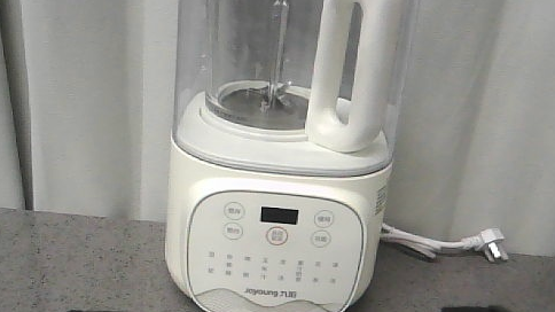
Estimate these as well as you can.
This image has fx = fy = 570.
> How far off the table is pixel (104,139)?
around 97mm
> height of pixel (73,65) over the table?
around 181mm
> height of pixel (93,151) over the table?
around 83mm
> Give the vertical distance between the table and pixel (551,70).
around 222mm
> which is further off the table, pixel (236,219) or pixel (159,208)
pixel (236,219)
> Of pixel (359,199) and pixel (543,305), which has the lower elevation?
pixel (543,305)
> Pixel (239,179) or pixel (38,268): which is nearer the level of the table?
pixel (38,268)
